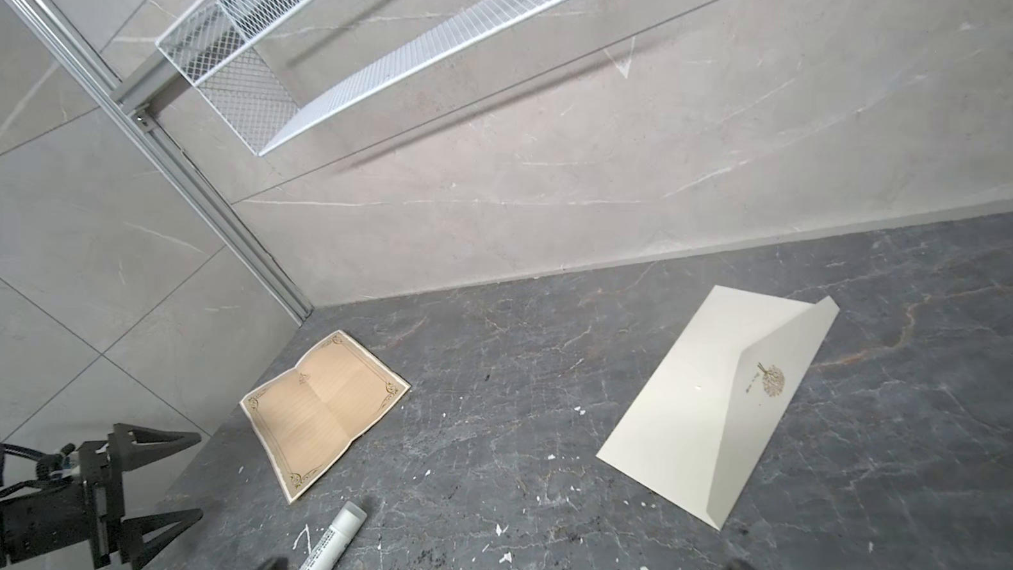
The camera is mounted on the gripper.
<question>Measure the width of the envelope at pixel (689, 438) from the image. [cm]</question>
<answer>10.9 centimetres</answer>
<question>Distance of the envelope at pixel (689, 438) relative to the white glue-stick tube at pixel (347, 521)? [cm]</question>
<answer>33.0 centimetres</answer>
<question>How far into the scene is the envelope at pixel (689, 438), counting from the camera? [cm]</question>
<answer>35.6 centimetres</answer>
